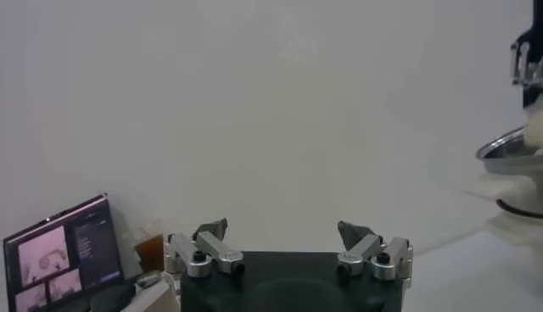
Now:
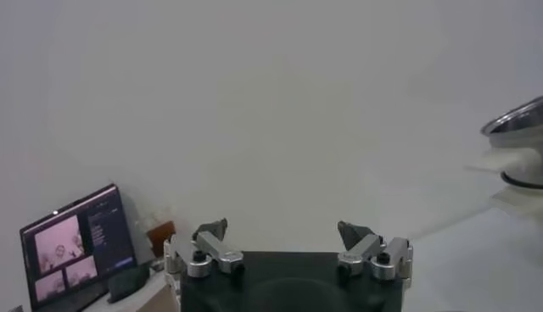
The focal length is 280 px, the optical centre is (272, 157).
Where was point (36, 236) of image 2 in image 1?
[20, 246]
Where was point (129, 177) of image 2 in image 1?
[120, 188]
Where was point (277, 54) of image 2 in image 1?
[273, 69]
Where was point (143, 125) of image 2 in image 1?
[136, 136]
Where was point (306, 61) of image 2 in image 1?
[303, 77]
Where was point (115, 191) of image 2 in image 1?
[105, 202]
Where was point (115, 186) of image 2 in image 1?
[105, 197]
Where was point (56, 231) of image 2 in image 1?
[41, 242]
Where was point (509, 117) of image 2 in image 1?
[503, 140]
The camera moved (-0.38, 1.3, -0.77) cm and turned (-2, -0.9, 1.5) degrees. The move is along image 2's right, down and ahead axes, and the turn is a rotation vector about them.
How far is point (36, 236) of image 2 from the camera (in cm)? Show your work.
In image 1: (20, 246)
Lens distortion: small
Without the rotation = (20, 246) rotated by (2, 0.9, -1.5) degrees = (33, 241)
Shift in y = 241 - 236 = 5 px, too small to triangulate
Depth by eye ≈ 83.7 cm
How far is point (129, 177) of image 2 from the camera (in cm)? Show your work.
In image 1: (120, 188)
Lens distortion: small
Without the rotation = (120, 188) rotated by (2, 0.9, -1.5) degrees = (127, 182)
Shift in y = 182 - 177 = 5 px, too small to triangulate
Depth by eye ≈ 79.7 cm
